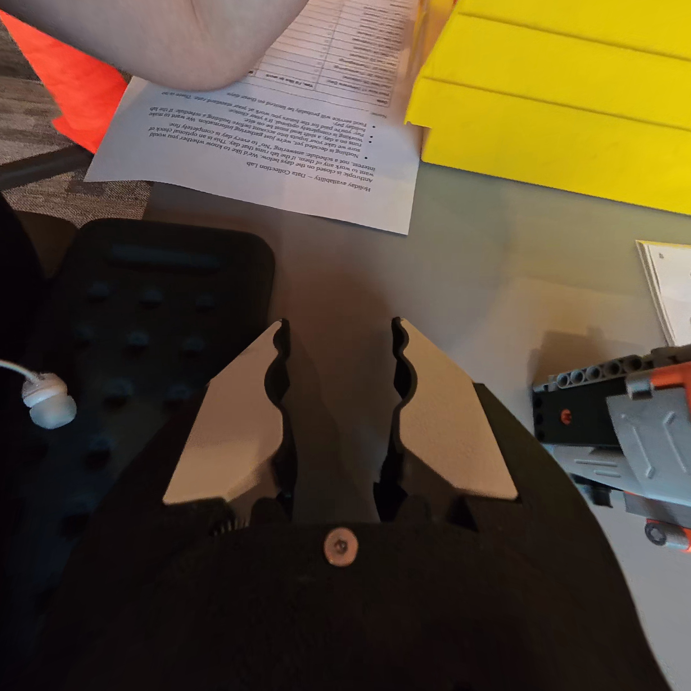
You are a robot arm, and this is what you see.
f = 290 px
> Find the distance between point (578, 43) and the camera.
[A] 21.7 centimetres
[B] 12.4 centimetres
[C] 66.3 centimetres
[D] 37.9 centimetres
[B] 12.4 centimetres
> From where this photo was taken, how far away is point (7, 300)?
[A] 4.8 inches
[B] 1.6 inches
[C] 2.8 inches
[A] 4.8 inches
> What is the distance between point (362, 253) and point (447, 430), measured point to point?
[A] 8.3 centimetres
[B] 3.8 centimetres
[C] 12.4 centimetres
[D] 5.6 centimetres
[C] 12.4 centimetres
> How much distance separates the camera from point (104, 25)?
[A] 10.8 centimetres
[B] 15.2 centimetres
[B] 15.2 centimetres
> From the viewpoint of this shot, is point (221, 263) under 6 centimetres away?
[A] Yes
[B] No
[B] No
